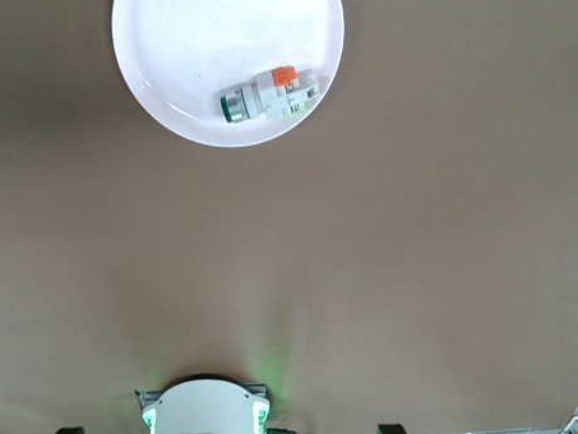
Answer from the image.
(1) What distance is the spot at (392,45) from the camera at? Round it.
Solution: Its depth is about 44 centimetres.
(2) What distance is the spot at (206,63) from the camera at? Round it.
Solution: Its depth is about 43 centimetres.
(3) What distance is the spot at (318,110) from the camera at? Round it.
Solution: Its depth is about 47 centimetres.
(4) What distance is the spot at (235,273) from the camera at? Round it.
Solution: Its depth is about 57 centimetres.
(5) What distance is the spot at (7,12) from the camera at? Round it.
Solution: Its depth is about 39 centimetres.
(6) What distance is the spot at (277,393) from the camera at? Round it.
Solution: Its depth is about 72 centimetres.
